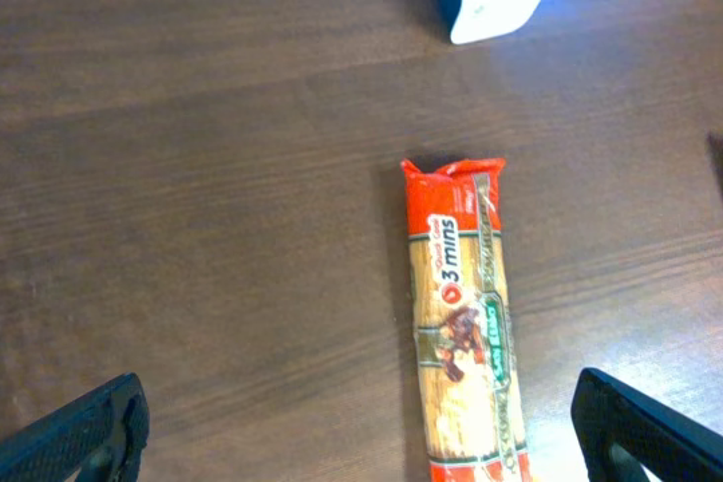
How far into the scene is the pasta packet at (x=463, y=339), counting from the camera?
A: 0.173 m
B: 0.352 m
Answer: B
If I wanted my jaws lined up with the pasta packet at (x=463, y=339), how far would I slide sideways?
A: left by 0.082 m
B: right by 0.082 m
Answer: B
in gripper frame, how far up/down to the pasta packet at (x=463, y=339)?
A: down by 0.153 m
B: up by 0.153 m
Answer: A
